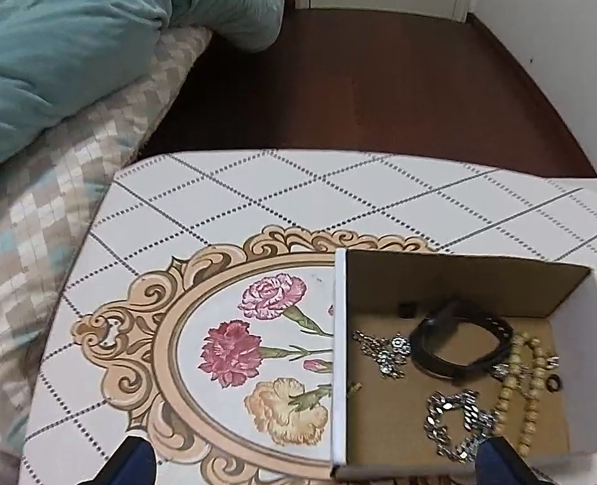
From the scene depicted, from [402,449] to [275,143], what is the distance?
1008 millimetres

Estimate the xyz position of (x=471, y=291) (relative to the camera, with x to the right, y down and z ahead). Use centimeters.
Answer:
(11.6, 2.9, 24.3)

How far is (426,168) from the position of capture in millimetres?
369

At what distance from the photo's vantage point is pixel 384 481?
0.20 m

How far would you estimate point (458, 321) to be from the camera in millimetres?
264

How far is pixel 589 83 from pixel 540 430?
123.6cm

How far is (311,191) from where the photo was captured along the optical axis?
35.2cm

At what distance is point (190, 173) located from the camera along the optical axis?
0.38 m

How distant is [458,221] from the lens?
327 mm

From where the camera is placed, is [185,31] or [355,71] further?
[355,71]

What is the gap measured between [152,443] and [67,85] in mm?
381

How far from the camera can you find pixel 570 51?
994 mm

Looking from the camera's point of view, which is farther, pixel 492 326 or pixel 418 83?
pixel 418 83

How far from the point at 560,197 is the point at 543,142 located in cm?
104.7

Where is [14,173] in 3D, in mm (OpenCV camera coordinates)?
(-318, -98, 357)

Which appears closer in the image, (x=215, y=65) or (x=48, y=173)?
(x=48, y=173)

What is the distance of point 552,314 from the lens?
10.10 inches

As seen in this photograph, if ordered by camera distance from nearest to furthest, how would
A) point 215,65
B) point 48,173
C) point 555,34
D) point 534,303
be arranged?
point 534,303 → point 48,173 → point 555,34 → point 215,65

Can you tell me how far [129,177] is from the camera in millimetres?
380

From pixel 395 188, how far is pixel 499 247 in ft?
0.35

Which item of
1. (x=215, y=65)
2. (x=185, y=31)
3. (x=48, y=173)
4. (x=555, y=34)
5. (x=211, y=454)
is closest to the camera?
(x=211, y=454)

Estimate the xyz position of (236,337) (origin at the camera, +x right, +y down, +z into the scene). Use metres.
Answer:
(-0.043, 0.066, 0.266)

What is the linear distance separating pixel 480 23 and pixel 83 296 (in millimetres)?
2227
